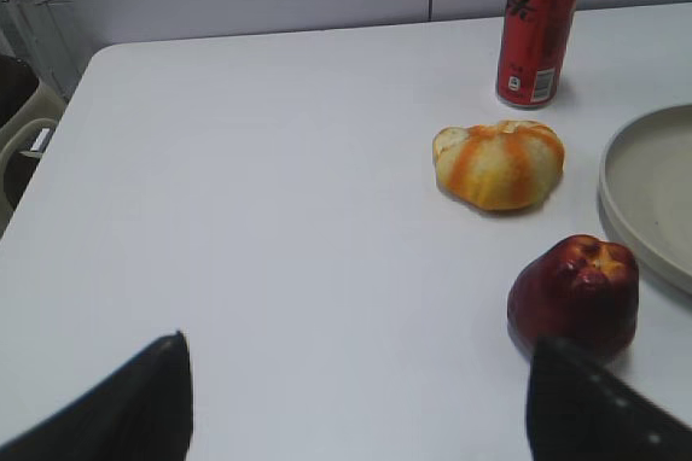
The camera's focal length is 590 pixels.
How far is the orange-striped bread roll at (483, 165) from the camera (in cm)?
44.0
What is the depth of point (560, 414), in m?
0.104
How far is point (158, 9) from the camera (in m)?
0.654
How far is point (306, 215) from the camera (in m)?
0.467
